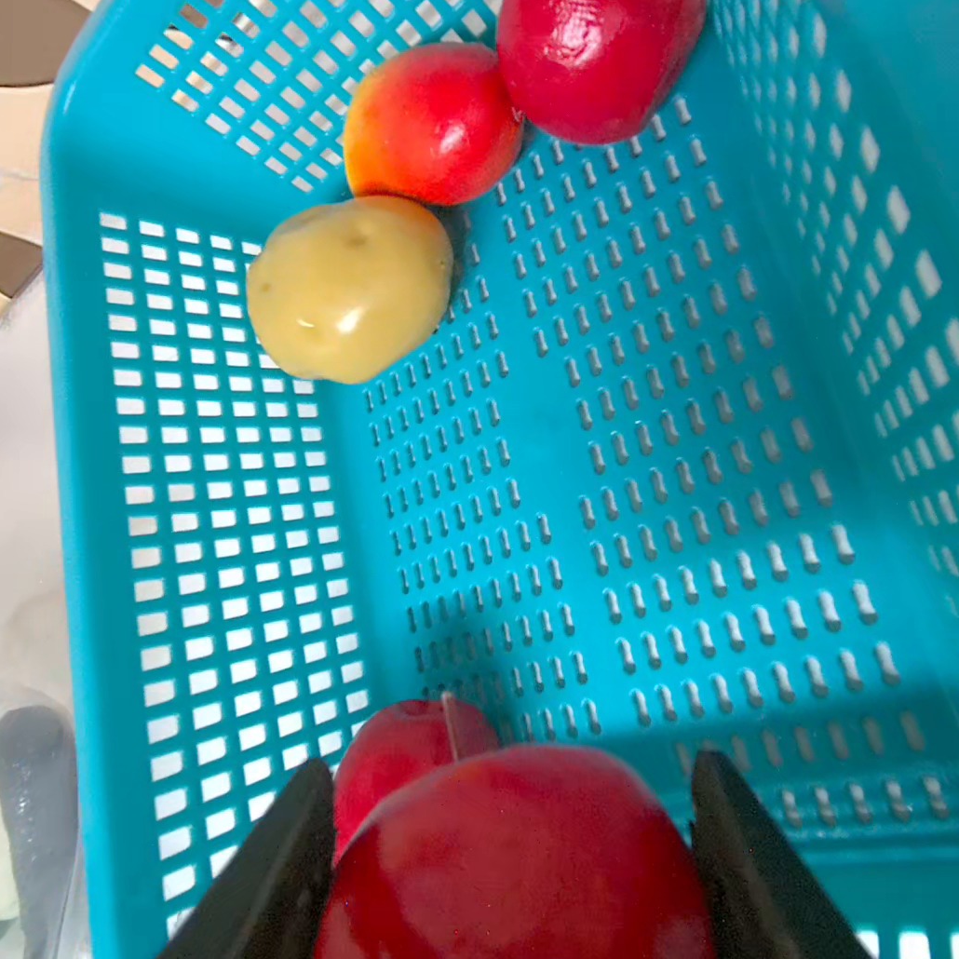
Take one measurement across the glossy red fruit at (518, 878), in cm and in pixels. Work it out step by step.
Physical size ≈ 4.5 cm
Opposite edges: (335, 878), (699, 878)
Apparent size = 699 - 335 = 364 px
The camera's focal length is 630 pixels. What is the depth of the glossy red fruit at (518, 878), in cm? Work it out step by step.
Distance = focal length × physical size / apparent size = 630 × 4.5 / 364 = 7.8 cm
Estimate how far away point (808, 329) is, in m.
0.179
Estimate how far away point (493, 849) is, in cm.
7.5
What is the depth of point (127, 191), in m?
0.254
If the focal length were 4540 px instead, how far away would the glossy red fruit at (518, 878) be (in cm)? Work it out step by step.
Distance = focal length × physical size / apparent size = 4540 × 4.5 / 364 = 56.1 cm
